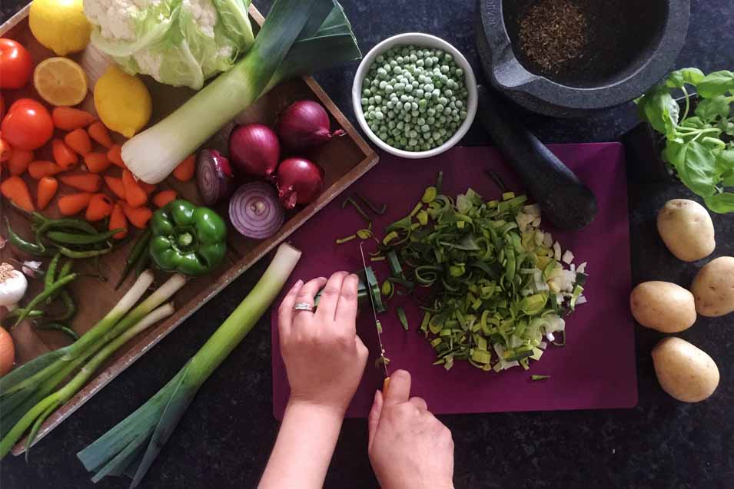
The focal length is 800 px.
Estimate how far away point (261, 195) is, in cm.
82.6
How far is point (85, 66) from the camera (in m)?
0.84
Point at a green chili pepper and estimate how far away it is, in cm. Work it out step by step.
Pixel: (80, 237)
Endpoints: (46, 236), (123, 229)
Size in pixels = √((123 − 46)² + (236 − 229)²) = 77 px
Physical size ≈ 8.0 cm
Distance from the camera = focal length × physical size ÷ size in pixels = 800 × 8.0 ÷ 77 = 83.1 cm
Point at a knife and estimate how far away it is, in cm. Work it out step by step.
Pixel: (376, 328)
Endpoints: (361, 243), (386, 391)
Size in pixels = √((386 − 361)² + (391 − 243)²) = 150 px
Physical size ≈ 15.5 cm
Distance from the camera = focal length × physical size ÷ size in pixels = 800 × 15.5 ÷ 150 = 82.7 cm
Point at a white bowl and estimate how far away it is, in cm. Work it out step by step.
Pixel: (418, 43)
Endpoints: (369, 52), (466, 132)
Size in pixels = √((466 − 369)² + (132 − 52)²) = 126 px
Physical size ≈ 12.6 cm
Distance from the camera = focal length × physical size ÷ size in pixels = 800 × 12.6 ÷ 126 = 80.0 cm
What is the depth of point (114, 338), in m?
0.84
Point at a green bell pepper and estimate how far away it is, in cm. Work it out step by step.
Pixel: (187, 239)
Endpoints: (151, 223), (224, 253)
Size in pixels = √((224 − 151)² + (253 − 223)²) = 79 px
Physical size ≈ 8.0 cm
Distance from the camera = focal length × physical size ÷ size in pixels = 800 × 8.0 ÷ 79 = 81.0 cm
